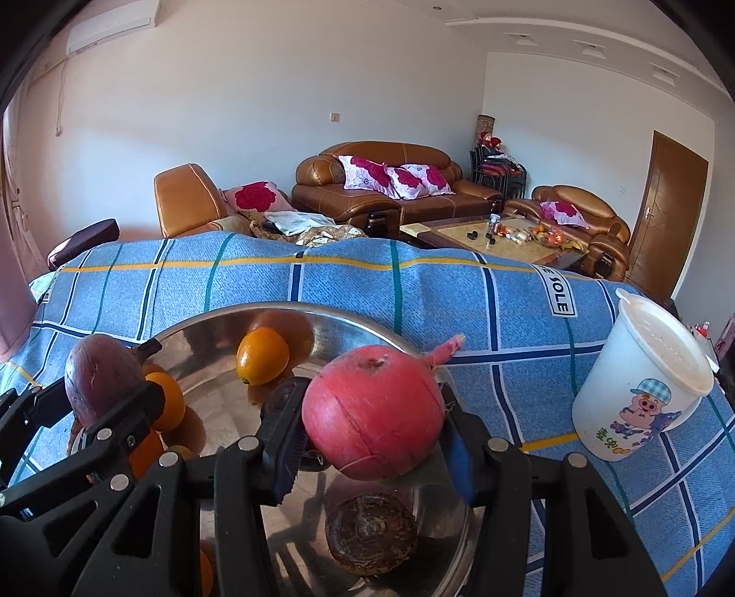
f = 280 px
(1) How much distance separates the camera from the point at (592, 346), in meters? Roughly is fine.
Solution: 0.20 m
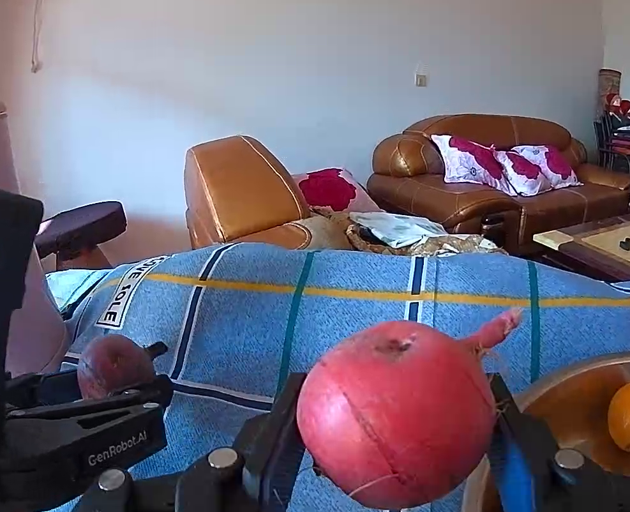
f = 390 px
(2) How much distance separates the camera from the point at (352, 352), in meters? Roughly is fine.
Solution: 0.09 m
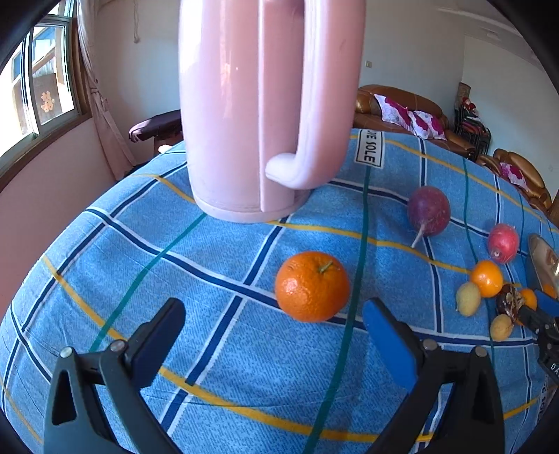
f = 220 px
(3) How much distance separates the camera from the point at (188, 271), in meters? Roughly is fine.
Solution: 0.16 m
